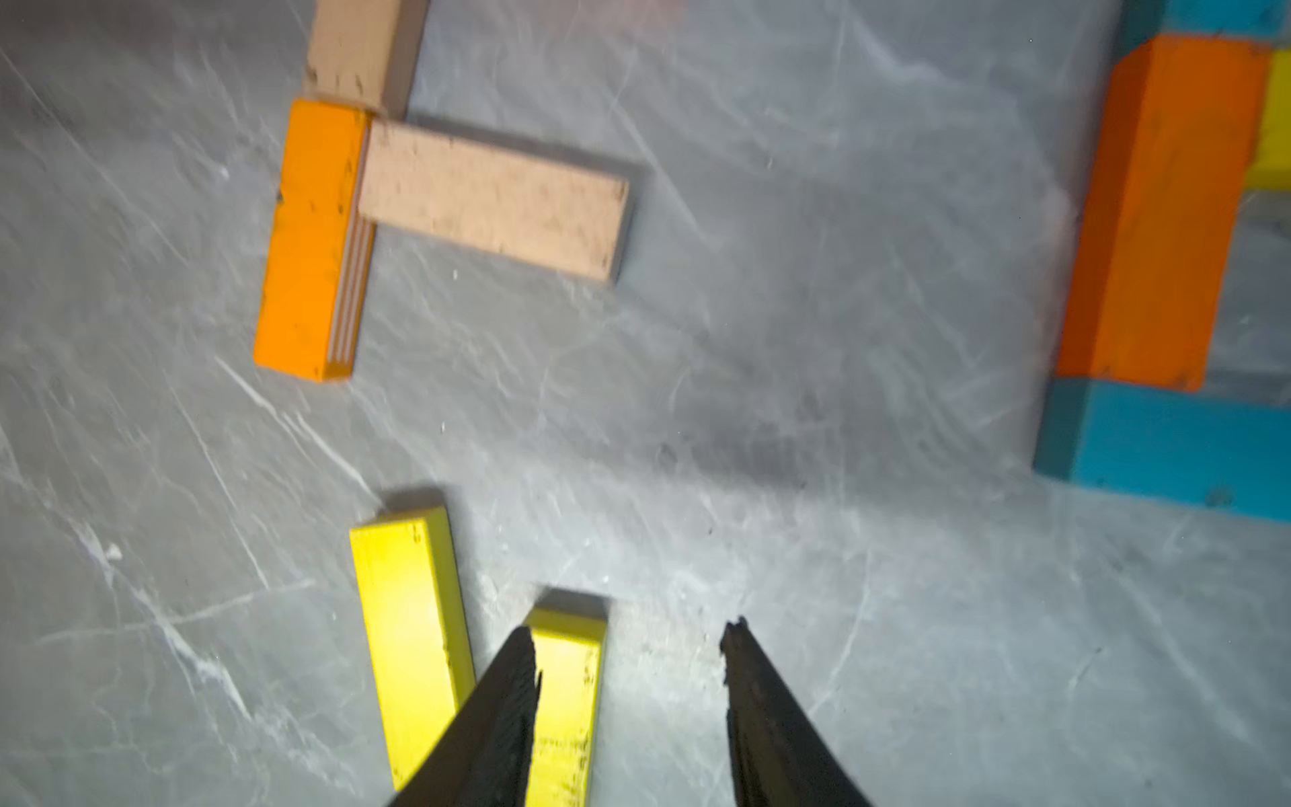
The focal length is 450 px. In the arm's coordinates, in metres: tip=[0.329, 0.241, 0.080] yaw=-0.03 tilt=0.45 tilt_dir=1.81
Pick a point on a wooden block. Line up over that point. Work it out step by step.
Wooden block: pixel (540, 211)
Going straight down, the gripper lands at: (657, 542)
Error right in the image ≈ -0.037 m
Error up in the image ≈ 0.103 m
Image right, in the arm's axes = (cos(yaw), sin(yaw)) = (cos(-0.03), sin(-0.03)) = (1.000, -0.030)
Image up, in the arm's axes = (-sin(yaw), cos(yaw)) = (0.030, 1.000)
Move = error right × image right + error up × image up = -0.037 × (1.000, -0.030) + 0.103 × (0.030, 1.000) = (-0.034, 0.104) m
New position = tip + move = (0.329, 0.241) + (-0.034, 0.104) = (0.295, 0.345) m
Distance to move = √((-0.034)² + 0.104²) = 0.109 m
Lined up already (within 0.02 m)? 0.109 ≥ 0.02, so no
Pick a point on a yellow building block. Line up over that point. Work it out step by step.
Yellow building block: pixel (405, 564)
Going straight down, the gripper lands at: (657, 542)
Error right in the image ≈ -0.086 m
Error up in the image ≈ -0.007 m
Image right, in the arm's axes = (cos(yaw), sin(yaw)) = (cos(-0.03), sin(-0.03)) = (1.000, -0.030)
Image up, in the arm's axes = (-sin(yaw), cos(yaw)) = (0.030, 1.000)
Move = error right × image right + error up × image up = -0.086 × (1.000, -0.030) + (-0.007) × (0.030, 1.000) = (-0.086, -0.004) m
New position = tip + move = (0.329, 0.241) + (-0.086, -0.004) = (0.243, 0.237) m
Distance to move = √((-0.086)² + (-0.004)²) = 0.086 m
Lined up already (within 0.02 m)? 0.086 ≥ 0.02, so no
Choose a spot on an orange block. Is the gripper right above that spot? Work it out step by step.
Orange block: pixel (320, 242)
Going straight down, the gripper lands at: (657, 542)
Error right in the image ≈ -0.115 m
Error up in the image ≈ 0.096 m
Image right, in the arm's axes = (cos(yaw), sin(yaw)) = (cos(-0.03), sin(-0.03)) = (1.000, -0.030)
Image up, in the arm's axes = (-sin(yaw), cos(yaw)) = (0.030, 1.000)
Move = error right × image right + error up × image up = -0.115 × (1.000, -0.030) + 0.096 × (0.030, 1.000) = (-0.112, 0.099) m
New position = tip + move = (0.329, 0.241) + (-0.112, 0.099) = (0.217, 0.340) m
Distance to move = √((-0.112)² + 0.099²) = 0.149 m
Lined up (within 0.02 m)? 0.149 ≥ 0.02, so no
